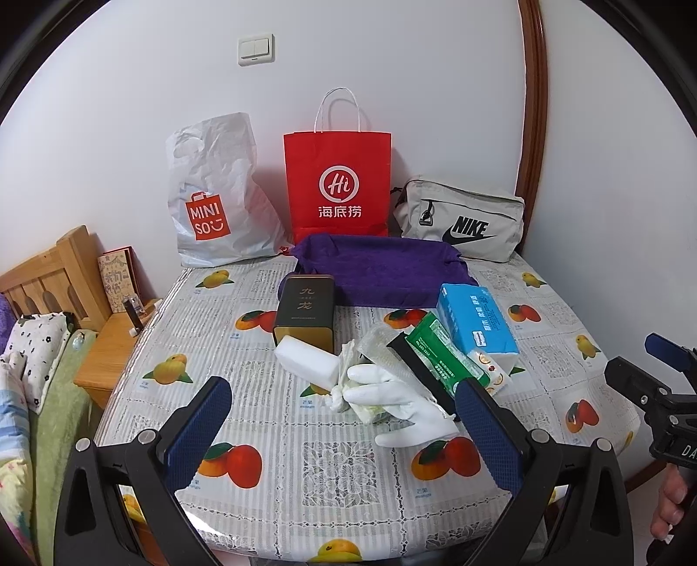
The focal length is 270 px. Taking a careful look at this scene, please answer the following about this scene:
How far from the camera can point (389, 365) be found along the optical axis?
0.28 m

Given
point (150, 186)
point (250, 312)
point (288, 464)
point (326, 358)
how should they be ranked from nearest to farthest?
point (288, 464), point (326, 358), point (250, 312), point (150, 186)

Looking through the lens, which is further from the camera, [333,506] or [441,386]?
[441,386]

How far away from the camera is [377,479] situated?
0.771ft

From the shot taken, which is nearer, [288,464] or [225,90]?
[288,464]

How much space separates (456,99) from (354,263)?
1.821 ft

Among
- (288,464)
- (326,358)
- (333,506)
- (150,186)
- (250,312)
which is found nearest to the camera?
(333,506)

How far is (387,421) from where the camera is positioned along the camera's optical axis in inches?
11.49

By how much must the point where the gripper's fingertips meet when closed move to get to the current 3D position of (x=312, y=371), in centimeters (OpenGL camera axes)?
(-3.7, -4.5, -17.3)

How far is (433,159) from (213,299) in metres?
0.65

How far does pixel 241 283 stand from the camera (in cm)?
51.0

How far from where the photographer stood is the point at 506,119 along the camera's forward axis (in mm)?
556

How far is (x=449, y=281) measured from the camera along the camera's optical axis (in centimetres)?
51.8

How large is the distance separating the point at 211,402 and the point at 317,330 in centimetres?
25.0

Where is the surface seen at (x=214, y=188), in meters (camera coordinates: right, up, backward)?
(-0.247, 0.216, -0.432)

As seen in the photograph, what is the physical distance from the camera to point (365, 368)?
0.27m

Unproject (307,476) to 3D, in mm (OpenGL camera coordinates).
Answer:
(-38, -182, -237)

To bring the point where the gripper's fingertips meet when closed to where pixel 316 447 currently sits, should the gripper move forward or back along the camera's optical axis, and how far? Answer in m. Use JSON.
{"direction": "forward", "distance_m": 0.134}

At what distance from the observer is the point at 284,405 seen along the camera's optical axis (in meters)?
0.31

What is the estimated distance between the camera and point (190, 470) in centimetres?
6.5

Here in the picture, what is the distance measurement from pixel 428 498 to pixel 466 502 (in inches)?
1.71

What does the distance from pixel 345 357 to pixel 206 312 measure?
0.963 feet

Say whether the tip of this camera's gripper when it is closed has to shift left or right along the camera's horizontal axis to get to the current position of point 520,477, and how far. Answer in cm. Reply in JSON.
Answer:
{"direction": "right", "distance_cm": 5.2}

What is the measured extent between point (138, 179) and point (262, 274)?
1.700 feet

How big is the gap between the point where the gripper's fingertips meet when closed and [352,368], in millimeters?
149

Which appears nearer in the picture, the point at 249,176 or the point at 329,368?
the point at 329,368

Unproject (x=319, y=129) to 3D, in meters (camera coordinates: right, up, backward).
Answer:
(-0.061, 0.431, -0.564)
